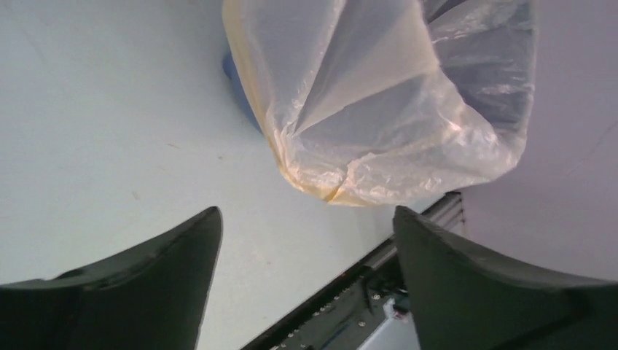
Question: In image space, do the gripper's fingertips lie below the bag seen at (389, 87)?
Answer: yep

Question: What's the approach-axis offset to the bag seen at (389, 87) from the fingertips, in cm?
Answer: roughly 8.7 cm

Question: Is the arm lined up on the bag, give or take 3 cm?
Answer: nope

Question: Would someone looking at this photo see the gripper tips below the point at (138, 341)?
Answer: nope

